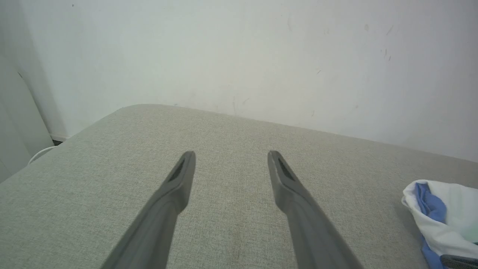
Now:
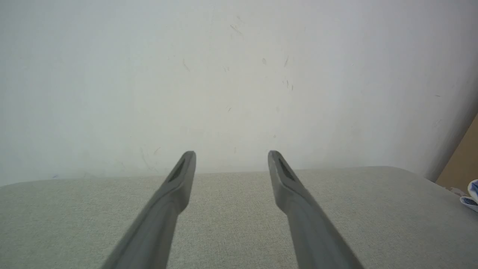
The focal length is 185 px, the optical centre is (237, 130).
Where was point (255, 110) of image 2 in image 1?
[343, 77]
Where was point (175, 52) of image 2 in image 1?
[282, 12]
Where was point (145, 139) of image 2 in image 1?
[239, 88]
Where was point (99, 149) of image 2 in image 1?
[203, 91]
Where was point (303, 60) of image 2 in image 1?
[408, 30]
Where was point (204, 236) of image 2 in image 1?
[295, 158]
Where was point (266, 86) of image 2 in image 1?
[360, 54]
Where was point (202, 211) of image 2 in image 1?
[291, 144]
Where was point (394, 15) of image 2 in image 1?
out of view
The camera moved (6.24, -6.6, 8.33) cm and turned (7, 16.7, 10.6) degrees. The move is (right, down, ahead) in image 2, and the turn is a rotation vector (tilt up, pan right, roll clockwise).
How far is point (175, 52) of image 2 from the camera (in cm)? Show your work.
Same point in image 1: (282, 12)
Lens distortion: small
Corrected for the turn = (282, 12) rotated by (-7, -16.7, -10.6) degrees = (208, 42)
Disparity in x = 208 − 175 = 33 px
Pixels from centre = 208 − 237 = -29 px
Depth = (focal length × move right − pixels from centre × move ahead) / disparity = (185 × 6.24 − (-29) × 8.33) / 33 = (1154.4 − (-241.57)) / 33 = 1395.97 / 33 = 42.3 cm
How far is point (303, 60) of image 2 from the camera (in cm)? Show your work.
Same point in image 1: (408, 30)
Lens distortion: too large to triangulate
Depth ≈ 49.6 cm
